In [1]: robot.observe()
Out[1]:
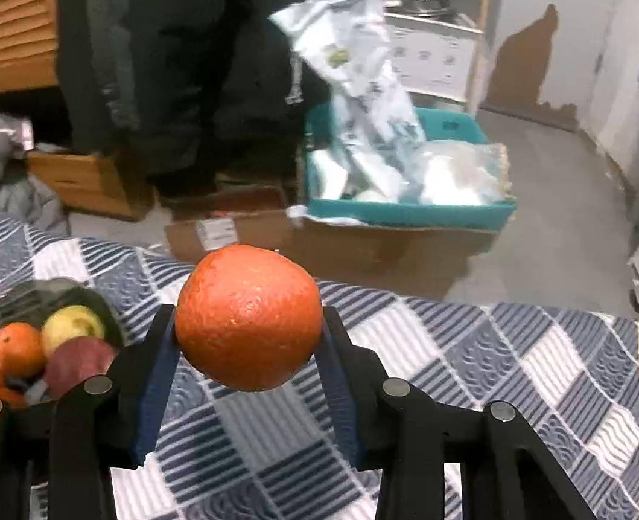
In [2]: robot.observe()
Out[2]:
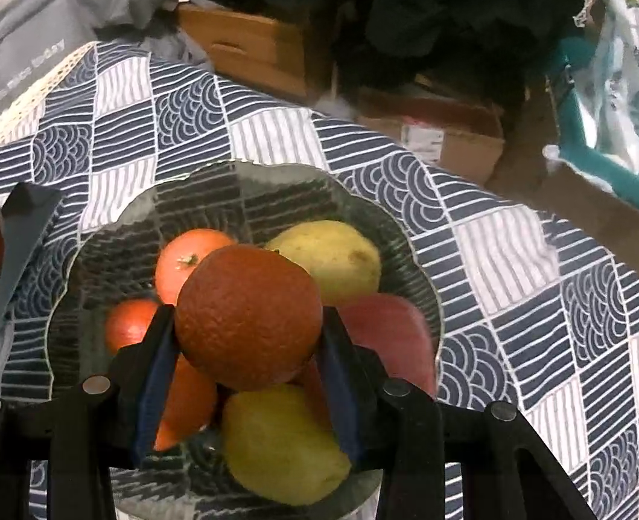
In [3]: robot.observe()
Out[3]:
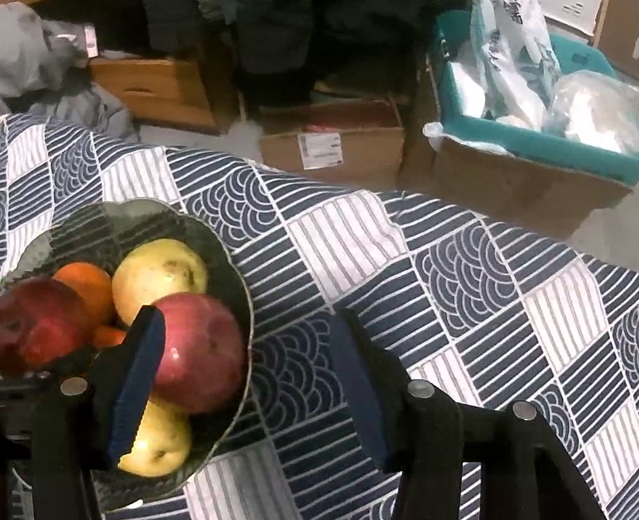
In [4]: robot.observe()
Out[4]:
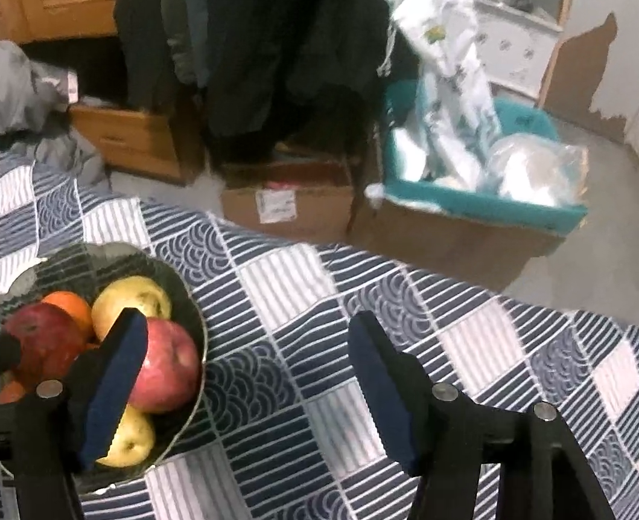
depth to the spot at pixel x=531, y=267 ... 886 millimetres
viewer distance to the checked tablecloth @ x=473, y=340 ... 336 millimetres
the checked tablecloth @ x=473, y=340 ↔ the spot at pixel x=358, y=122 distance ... 455 millimetres
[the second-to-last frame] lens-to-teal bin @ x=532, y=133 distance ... 382 millimetres
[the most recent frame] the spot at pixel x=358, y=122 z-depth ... 645 millimetres
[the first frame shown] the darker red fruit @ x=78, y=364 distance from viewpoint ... 242 millimetres
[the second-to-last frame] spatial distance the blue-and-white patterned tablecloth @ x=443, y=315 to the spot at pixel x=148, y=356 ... 220 millimetres
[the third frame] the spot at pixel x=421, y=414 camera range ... 75 millimetres
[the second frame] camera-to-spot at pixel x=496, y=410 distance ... 77 millimetres
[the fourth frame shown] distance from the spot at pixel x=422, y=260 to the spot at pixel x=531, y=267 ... 479 millimetres
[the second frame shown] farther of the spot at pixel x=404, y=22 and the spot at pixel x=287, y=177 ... the spot at pixel x=404, y=22
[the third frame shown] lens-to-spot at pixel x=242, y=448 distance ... 222 millimetres
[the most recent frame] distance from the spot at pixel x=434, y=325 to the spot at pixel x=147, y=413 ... 259 millimetres
